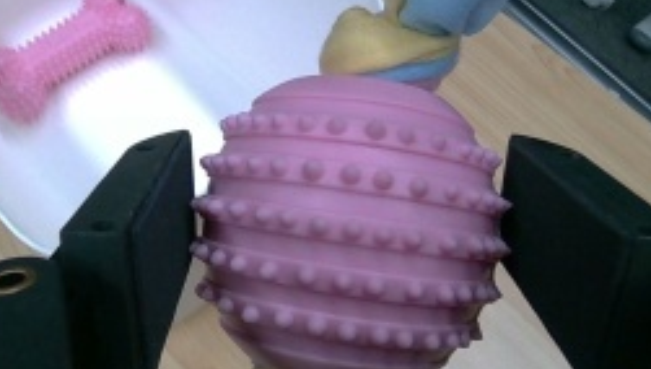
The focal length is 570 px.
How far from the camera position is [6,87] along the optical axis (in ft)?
1.133

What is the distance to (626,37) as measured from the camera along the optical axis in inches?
51.09

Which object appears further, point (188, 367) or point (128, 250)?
point (188, 367)

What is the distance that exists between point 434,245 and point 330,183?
0.016 m

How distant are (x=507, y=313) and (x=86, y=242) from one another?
1.032ft

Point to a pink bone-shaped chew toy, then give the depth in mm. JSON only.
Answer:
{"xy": [63, 48], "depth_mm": 362}

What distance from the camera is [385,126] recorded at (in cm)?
7.8

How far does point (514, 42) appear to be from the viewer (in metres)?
0.435

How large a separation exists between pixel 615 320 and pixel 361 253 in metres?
0.033

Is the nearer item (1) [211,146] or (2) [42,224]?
(2) [42,224]

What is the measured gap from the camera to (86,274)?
0.068 metres

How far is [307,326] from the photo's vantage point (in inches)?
2.90

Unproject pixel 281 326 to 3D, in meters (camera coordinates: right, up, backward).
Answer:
(-0.006, -0.018, -0.074)

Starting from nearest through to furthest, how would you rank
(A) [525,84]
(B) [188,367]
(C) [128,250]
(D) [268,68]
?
(C) [128,250], (B) [188,367], (D) [268,68], (A) [525,84]

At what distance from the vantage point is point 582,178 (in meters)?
0.084

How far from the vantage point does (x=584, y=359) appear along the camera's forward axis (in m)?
0.079

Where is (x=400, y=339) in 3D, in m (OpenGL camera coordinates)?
(0.010, -0.020, -0.074)
